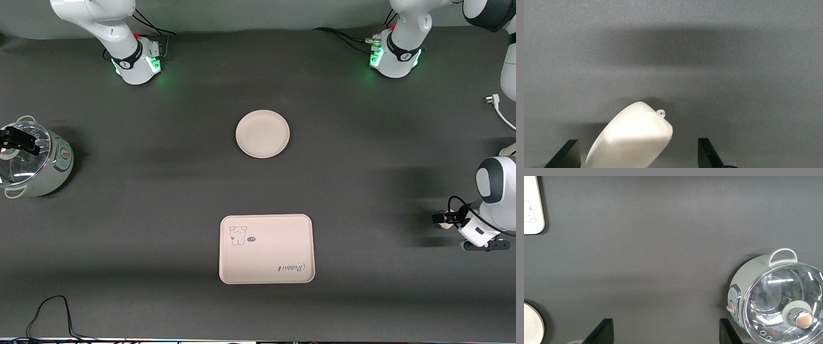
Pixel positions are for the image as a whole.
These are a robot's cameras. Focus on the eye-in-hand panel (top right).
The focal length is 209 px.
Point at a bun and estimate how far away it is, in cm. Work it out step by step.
Location: (632, 144)
Endpoints: (607, 125), (651, 163)
Span in the image = √((651 - 607)² + (163 - 125)²) = 58 px
Real span ≈ 4.1 cm
Depth = focal length × real span / span in the image = 209 × 4.1 / 58 = 14.8 cm
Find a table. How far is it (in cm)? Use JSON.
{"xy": [651, 7], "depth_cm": 15.1}
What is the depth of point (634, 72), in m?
0.165
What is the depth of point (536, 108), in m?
0.174
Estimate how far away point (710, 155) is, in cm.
12.3
